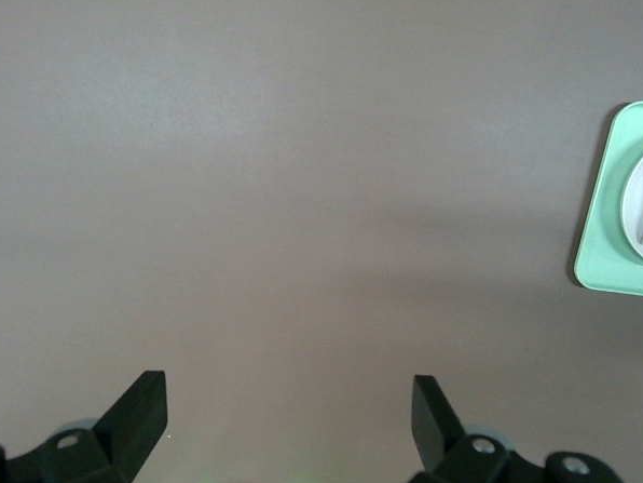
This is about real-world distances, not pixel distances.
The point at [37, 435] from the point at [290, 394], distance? 40.5 cm
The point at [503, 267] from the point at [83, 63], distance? 64.5 cm
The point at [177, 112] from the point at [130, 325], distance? 31.7 cm
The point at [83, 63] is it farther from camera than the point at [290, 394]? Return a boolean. false
